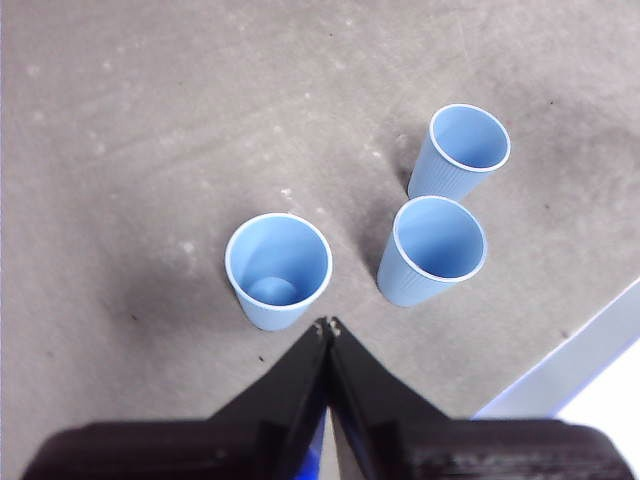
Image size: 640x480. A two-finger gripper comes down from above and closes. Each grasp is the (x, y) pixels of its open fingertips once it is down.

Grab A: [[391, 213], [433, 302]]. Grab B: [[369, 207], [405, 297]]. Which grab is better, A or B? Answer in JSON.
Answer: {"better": "A", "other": "slips"}

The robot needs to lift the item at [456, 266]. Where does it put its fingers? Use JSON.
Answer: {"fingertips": [[391, 214], [474, 278]]}

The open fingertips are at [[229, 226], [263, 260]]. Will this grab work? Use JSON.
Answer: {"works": true}

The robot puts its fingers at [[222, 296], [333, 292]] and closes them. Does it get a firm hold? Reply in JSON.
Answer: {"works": true}

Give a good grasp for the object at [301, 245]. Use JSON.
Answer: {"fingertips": [[220, 278], [329, 285]]}

